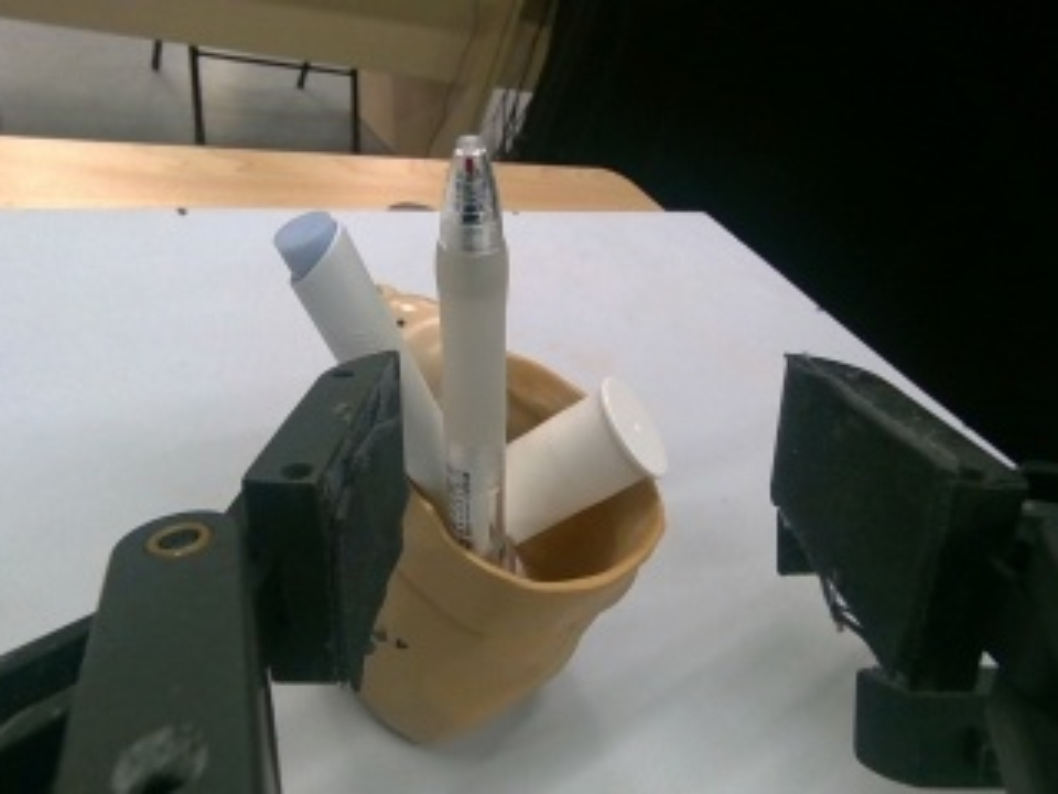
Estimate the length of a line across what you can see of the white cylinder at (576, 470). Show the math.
Physical span ≈ 2.3 cm
Edges: (553, 418), (593, 505)
Span in the image = sqrt((593 - 553)^2 + (505 - 418)^2) = 96 px
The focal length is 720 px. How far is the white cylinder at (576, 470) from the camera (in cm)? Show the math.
Distance from the camera = focal length * physical span / span in the image = 720 * 2.3 / 96 = 17.2 cm
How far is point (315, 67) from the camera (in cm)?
214.2
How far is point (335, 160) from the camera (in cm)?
46.7
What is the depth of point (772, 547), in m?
0.30
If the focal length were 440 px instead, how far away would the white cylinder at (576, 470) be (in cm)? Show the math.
Distance from the camera = focal length * physical span / span in the image = 440 * 2.3 / 96 = 10.5 cm
